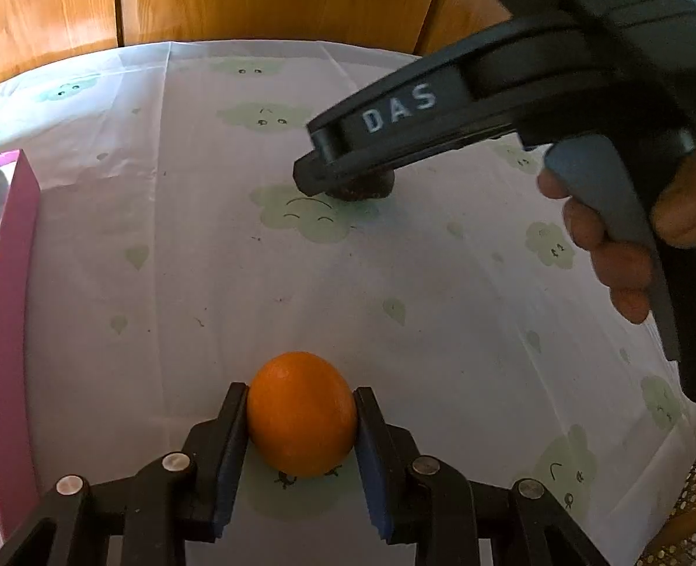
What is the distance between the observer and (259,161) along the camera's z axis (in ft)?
0.651

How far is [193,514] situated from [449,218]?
0.205m

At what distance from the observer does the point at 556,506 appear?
5.7cm

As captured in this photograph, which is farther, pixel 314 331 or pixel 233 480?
pixel 314 331

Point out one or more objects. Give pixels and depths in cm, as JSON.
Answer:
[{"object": "pink tray", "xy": [7, 315], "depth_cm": 8.5}]

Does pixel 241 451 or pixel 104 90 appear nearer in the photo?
pixel 241 451

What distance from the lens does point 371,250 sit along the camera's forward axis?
0.180 meters

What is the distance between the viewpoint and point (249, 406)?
101 mm

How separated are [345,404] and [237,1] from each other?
0.423 metres

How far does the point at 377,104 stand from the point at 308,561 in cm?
13.9

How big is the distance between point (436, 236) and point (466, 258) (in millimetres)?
21

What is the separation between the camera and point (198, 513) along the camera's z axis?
57 mm

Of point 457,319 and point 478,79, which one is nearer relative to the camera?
point 478,79

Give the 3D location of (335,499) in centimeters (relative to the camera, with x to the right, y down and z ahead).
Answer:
(-0.2, 7.3, 10.6)

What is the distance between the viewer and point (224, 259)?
0.151 meters

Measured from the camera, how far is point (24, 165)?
0.115 metres

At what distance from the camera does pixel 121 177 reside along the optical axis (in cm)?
16.3

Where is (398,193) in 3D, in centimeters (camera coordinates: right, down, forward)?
(3.2, -5.5, 21.6)
